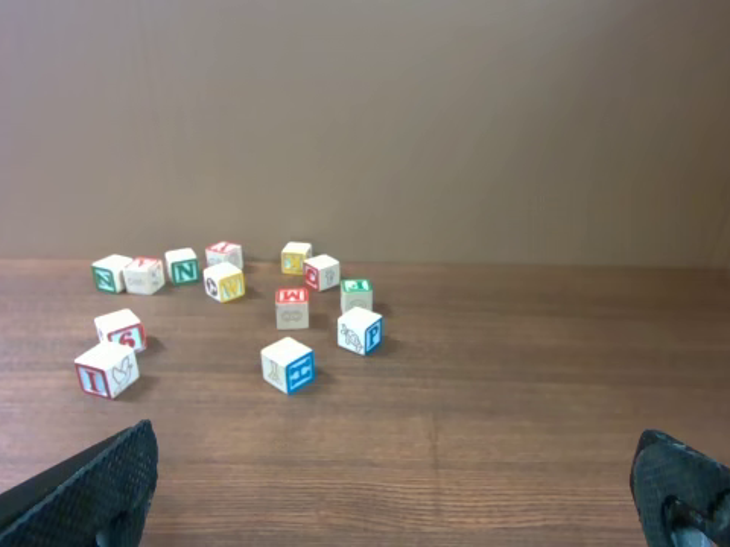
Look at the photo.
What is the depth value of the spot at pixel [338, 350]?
I'd estimate 45.8 cm.
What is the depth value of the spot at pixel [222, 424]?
I'd estimate 37.1 cm.
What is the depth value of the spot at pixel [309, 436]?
I'd estimate 35.9 cm.
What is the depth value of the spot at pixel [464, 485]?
I'd estimate 31.9 cm.
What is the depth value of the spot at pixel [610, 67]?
I'd estimate 54.7 cm.
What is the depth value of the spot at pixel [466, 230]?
I'd estimate 62.8 cm.
